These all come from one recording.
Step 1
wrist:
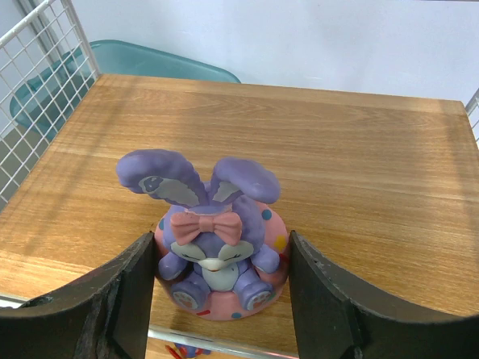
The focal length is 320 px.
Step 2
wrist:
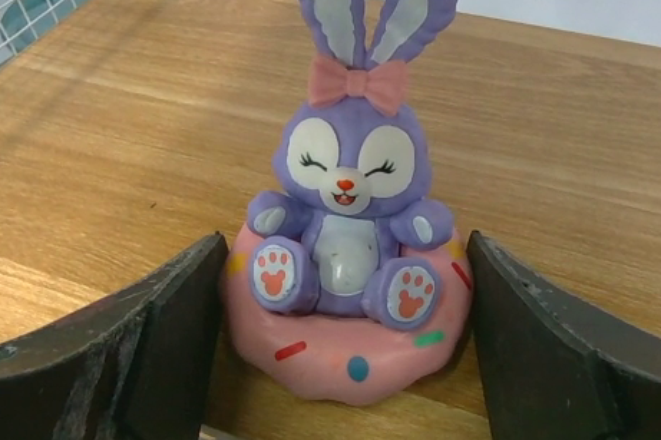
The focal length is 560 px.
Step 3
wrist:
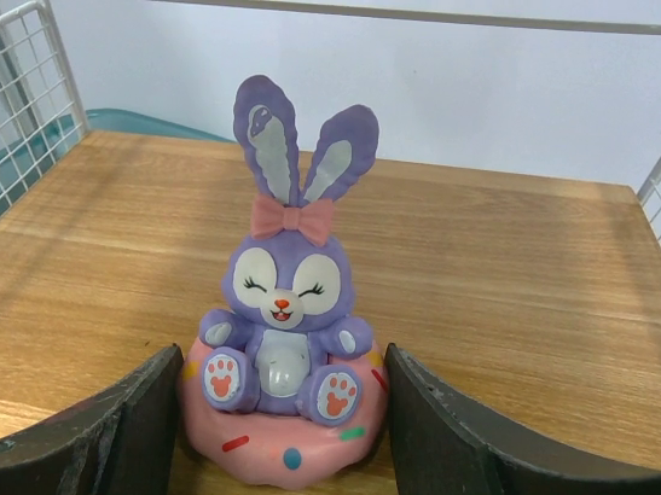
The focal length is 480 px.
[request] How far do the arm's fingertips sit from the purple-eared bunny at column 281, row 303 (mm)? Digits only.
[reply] 30
